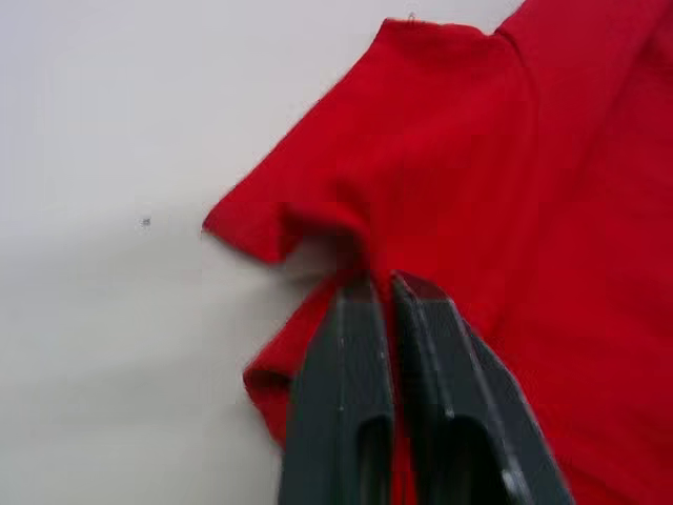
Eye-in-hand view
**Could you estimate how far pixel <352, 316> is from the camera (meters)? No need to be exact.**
About 0.07 meters.

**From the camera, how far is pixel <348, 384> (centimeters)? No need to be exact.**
About 6 centimeters.

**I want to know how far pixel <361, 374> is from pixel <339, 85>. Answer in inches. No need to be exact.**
About 5 inches.

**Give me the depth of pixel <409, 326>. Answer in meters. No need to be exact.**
About 0.07 meters.

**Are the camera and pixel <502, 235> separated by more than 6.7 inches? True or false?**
False.

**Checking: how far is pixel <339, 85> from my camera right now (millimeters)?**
About 152 millimeters.

